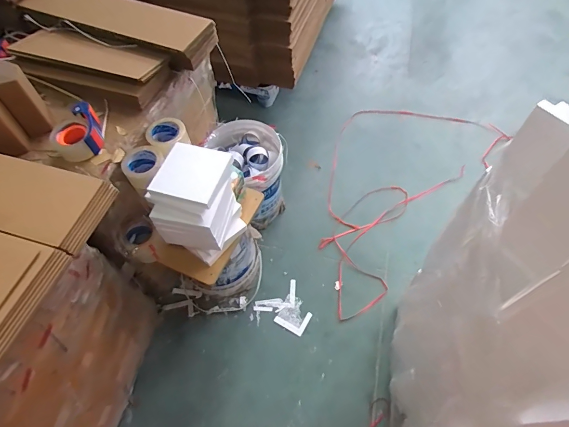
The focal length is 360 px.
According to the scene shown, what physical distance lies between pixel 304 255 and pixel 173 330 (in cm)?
61.5

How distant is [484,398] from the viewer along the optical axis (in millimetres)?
547

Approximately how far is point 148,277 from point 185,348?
12.39 inches

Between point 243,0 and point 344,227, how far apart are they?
1.06 metres

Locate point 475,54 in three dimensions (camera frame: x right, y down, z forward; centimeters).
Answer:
(116.4, -97.1, 219.3)

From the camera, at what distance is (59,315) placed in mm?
844

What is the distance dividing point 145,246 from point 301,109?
53.51 inches

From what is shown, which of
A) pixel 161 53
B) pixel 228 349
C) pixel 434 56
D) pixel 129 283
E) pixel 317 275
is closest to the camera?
pixel 161 53

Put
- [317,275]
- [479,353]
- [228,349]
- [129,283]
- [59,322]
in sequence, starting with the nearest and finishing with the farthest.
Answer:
[479,353]
[59,322]
[129,283]
[228,349]
[317,275]

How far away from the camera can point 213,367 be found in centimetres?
135.1

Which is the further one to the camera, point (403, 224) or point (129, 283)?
point (403, 224)

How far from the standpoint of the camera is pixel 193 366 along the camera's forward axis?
135.2 centimetres

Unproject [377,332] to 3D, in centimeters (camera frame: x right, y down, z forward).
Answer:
(35.8, 46.0, 139.0)

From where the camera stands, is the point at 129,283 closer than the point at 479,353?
No

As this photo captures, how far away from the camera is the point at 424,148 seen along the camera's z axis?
1897 millimetres

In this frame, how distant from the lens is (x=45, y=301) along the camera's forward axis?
2.580 ft

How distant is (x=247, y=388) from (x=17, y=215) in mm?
934

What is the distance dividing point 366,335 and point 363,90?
56.28 inches

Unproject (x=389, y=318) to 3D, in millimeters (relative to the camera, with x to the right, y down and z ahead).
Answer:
(409, 410, 1405)

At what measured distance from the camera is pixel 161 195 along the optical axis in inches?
35.74

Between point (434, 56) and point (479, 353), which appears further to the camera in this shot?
point (434, 56)

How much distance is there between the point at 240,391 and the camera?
1307 mm

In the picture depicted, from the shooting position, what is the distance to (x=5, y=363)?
744mm
